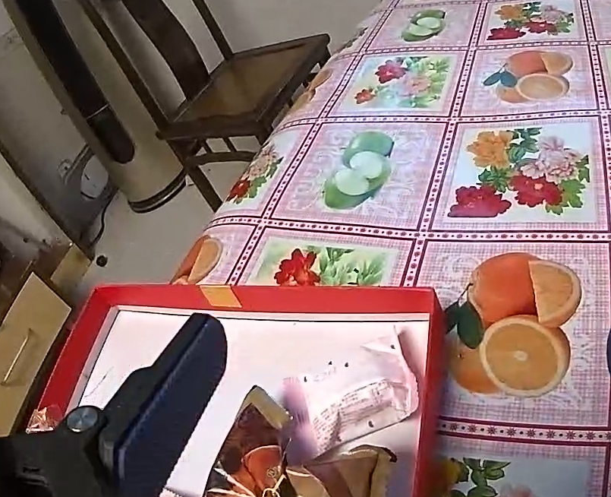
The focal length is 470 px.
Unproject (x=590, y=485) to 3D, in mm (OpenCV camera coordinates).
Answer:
(117, 112, 161)

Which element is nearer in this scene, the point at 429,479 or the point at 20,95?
the point at 429,479

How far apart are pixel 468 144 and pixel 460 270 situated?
0.385ft

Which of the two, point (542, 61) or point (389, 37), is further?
point (389, 37)

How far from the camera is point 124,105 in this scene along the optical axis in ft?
5.780

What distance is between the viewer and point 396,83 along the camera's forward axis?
1.376 ft

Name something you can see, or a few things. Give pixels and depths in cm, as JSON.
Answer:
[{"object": "red box", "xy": [421, 440], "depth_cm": 18.1}, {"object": "wooden chair", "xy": [224, 83], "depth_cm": 134.8}, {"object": "table", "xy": [573, 98], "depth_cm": 31.6}, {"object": "tall white air conditioner", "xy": [42, 14], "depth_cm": 138.1}]

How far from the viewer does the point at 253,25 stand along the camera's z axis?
1586 millimetres

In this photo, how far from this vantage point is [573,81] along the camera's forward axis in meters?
0.329

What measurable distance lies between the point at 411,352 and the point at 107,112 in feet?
5.927

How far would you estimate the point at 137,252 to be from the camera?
6.102 ft

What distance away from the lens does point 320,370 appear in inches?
9.53

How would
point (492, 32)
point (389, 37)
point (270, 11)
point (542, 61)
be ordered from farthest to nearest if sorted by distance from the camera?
point (270, 11), point (389, 37), point (492, 32), point (542, 61)

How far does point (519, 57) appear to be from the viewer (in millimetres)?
382

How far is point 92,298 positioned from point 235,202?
5.74 inches

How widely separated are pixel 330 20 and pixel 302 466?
4.990 ft

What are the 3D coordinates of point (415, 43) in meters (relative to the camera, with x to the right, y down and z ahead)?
(0.113, -0.220, 0.459)

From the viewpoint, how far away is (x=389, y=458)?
181mm
